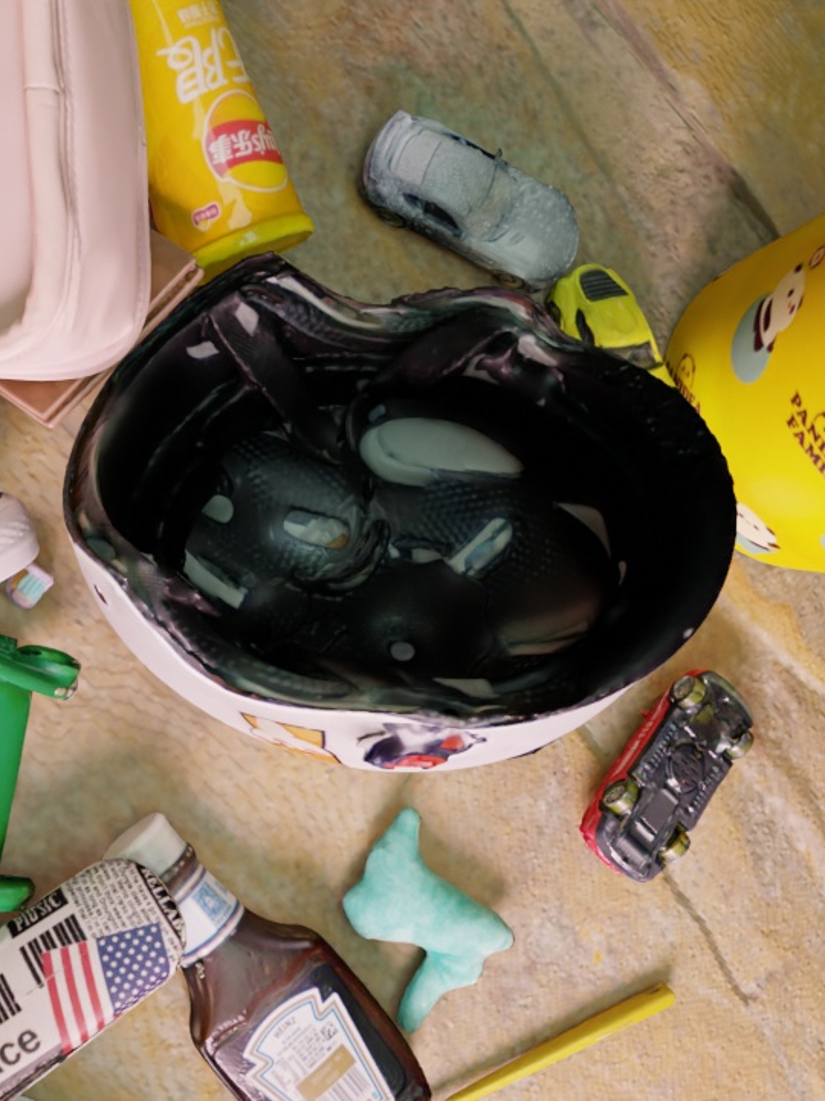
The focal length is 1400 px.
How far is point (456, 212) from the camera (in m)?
0.70
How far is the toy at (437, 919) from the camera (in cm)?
70.5
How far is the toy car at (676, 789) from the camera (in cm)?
74.0
